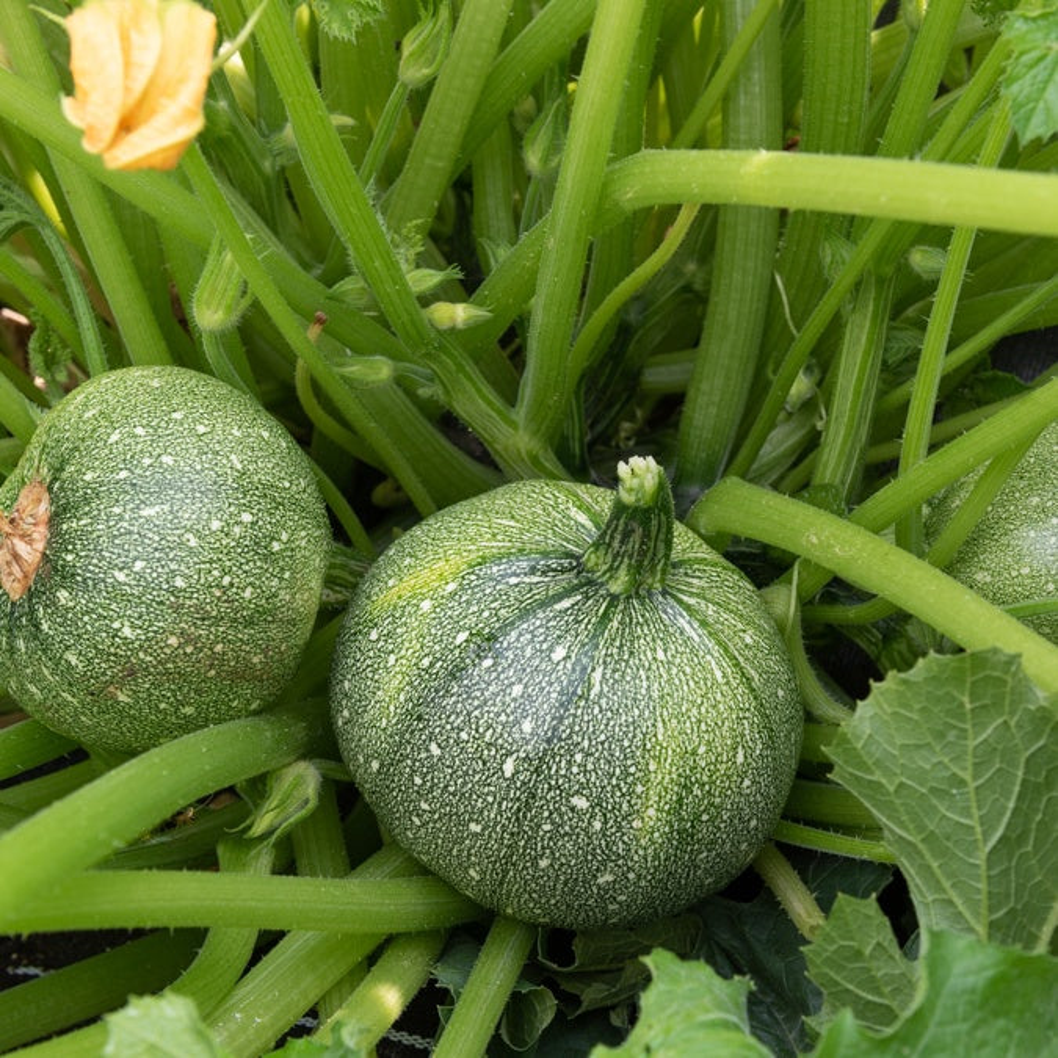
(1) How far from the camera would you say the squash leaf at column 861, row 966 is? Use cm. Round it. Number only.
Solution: 53
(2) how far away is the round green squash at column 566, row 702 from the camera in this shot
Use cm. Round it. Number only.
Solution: 57
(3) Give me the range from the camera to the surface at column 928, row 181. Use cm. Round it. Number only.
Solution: 48
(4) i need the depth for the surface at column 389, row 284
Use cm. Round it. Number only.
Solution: 61
